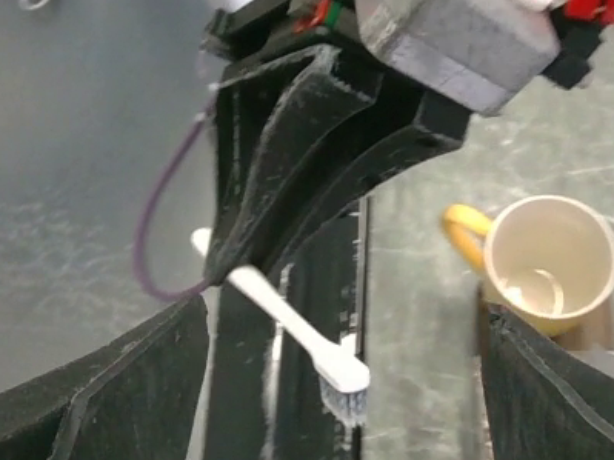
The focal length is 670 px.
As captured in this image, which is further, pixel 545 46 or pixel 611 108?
pixel 611 108

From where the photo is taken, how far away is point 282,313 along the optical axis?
0.257 meters

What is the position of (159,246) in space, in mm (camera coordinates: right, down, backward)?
(-129, 15, -605)

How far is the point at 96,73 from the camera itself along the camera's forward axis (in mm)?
697

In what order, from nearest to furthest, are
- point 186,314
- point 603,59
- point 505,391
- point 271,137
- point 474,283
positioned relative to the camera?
point 505,391
point 186,314
point 271,137
point 474,283
point 603,59

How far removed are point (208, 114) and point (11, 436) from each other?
0.589 meters

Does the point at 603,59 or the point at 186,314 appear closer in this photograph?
the point at 186,314

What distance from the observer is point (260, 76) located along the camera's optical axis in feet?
0.779

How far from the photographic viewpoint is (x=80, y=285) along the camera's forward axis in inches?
23.95

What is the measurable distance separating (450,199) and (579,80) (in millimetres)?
408

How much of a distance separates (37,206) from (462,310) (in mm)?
405

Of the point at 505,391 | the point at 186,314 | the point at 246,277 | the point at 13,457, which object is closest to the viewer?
the point at 13,457

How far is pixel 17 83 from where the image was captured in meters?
0.712

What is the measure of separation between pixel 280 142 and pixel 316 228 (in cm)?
4.5

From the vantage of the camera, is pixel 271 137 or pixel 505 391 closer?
pixel 505 391

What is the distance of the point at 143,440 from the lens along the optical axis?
0.366 feet

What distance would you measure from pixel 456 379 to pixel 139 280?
28.5 centimetres

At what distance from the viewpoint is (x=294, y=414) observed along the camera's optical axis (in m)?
0.526

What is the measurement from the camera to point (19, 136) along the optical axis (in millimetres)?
685

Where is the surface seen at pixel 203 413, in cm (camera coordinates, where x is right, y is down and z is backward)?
(-8.1, 14.6, -54.1)

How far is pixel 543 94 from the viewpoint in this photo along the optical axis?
0.587 metres

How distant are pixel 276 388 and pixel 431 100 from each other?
1.226ft

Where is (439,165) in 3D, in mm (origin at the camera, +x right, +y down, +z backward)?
(117, -57, -582)
